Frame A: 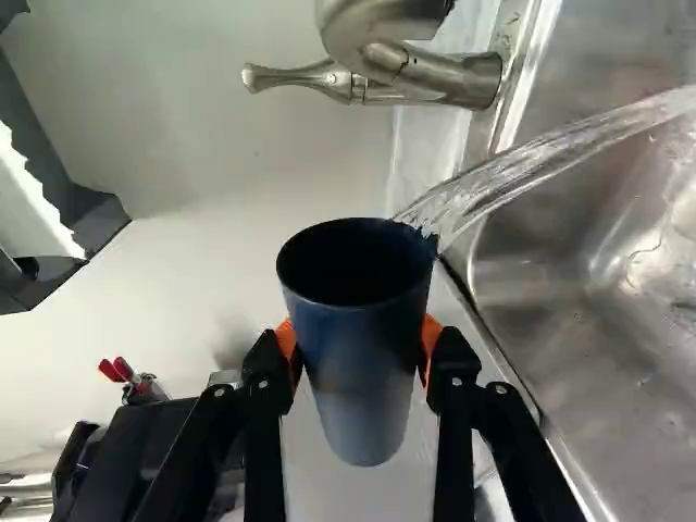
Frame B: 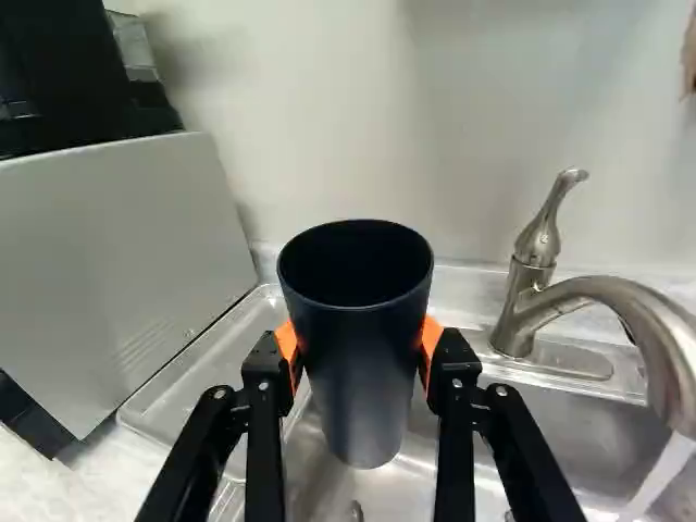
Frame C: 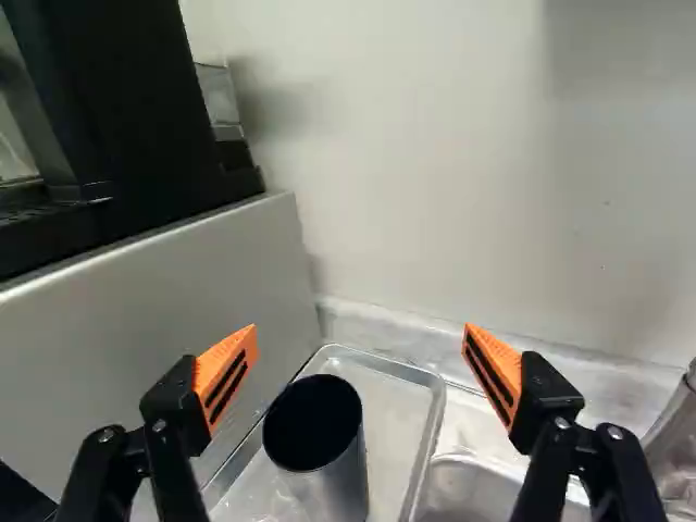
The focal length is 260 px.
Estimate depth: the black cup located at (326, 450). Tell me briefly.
About 0.30 meters.
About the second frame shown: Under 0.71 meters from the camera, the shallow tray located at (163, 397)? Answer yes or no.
Yes.
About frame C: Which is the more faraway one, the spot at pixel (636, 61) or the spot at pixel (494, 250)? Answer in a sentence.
That's the spot at pixel (494, 250).
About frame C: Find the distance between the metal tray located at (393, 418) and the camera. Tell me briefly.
Estimated at 0.40 meters.
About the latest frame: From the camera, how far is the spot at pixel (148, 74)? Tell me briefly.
0.23 meters or so.
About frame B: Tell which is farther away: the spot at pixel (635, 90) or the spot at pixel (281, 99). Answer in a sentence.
The spot at pixel (281, 99) is further away.
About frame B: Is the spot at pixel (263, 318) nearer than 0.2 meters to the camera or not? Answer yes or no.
No.
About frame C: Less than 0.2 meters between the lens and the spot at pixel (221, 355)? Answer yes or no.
Yes.
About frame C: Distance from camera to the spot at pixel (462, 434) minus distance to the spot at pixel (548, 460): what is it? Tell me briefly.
by 0.28 meters
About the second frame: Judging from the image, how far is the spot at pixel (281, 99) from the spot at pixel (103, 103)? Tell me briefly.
Straight line: 0.23 meters.
